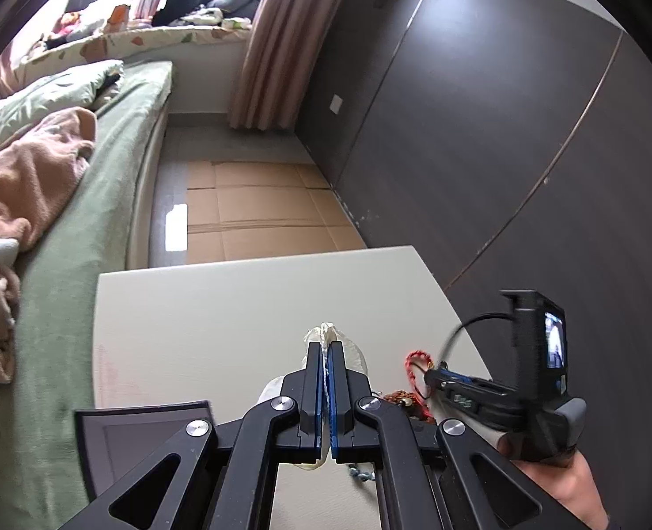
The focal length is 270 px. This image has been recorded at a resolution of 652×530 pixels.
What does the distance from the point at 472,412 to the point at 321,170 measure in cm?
139.3

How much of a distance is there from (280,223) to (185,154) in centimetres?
68.8

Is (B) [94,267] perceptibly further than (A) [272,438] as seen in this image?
Yes

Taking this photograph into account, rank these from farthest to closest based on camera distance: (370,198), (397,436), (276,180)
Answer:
1. (276,180)
2. (370,198)
3. (397,436)

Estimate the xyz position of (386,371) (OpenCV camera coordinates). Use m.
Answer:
(0.065, 0.113, 0.269)

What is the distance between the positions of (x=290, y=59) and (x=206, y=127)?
0.65 meters

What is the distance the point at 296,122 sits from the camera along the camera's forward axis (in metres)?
1.61

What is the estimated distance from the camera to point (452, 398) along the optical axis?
178 millimetres

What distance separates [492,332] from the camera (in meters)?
0.62

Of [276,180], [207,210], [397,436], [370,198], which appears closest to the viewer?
[397,436]

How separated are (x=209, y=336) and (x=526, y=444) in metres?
0.28

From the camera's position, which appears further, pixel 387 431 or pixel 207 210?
pixel 207 210

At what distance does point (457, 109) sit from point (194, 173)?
108.8cm

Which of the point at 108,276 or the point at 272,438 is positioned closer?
the point at 272,438

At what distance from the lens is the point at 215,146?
1.29 metres

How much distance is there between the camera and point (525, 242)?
1.747ft

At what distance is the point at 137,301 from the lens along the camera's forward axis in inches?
8.86

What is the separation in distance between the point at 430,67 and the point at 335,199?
74.8 centimetres

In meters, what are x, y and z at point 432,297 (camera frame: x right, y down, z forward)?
(0.151, 0.045, 0.362)

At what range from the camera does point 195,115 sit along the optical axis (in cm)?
133.0

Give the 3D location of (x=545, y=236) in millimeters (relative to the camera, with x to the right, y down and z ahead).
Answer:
(515, -75, 482)

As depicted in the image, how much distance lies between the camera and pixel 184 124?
52.51 inches

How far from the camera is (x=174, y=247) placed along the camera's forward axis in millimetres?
820
